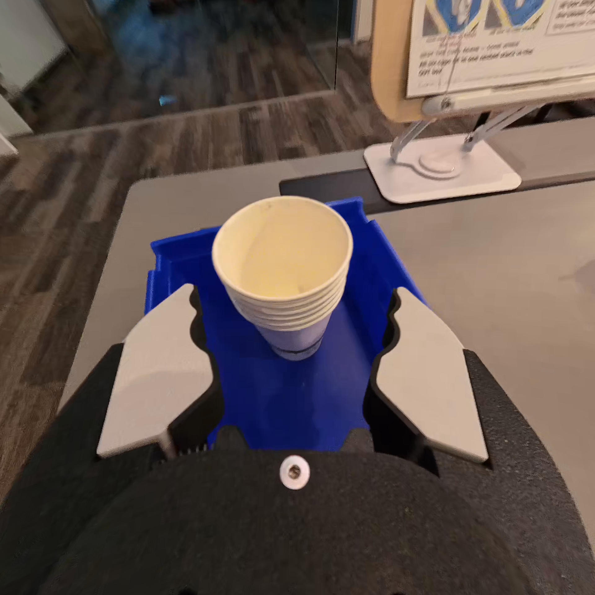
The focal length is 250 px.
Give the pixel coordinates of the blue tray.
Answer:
(370, 289)

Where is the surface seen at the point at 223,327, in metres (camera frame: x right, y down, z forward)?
(-0.088, 0.035, 0.299)

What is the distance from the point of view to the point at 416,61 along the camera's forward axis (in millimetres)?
252

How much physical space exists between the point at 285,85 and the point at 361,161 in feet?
8.82

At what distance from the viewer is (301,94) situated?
2297mm

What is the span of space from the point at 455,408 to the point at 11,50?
15.575 feet

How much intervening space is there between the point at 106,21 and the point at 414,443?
6661 millimetres

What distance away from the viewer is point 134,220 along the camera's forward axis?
1.338 ft

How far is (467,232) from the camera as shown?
35.7cm

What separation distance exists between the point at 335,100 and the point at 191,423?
2.79m

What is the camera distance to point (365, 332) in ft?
0.94

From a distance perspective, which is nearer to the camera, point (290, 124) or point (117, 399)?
point (117, 399)

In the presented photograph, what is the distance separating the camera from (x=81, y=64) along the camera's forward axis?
3222 mm

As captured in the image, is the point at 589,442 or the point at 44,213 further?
the point at 44,213

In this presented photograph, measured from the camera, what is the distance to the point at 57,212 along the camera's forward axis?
161.1 cm

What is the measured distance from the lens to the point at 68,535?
0.143 feet

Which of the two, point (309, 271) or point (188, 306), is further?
point (309, 271)

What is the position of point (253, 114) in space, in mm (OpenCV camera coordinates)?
(-378, -1575, 2152)
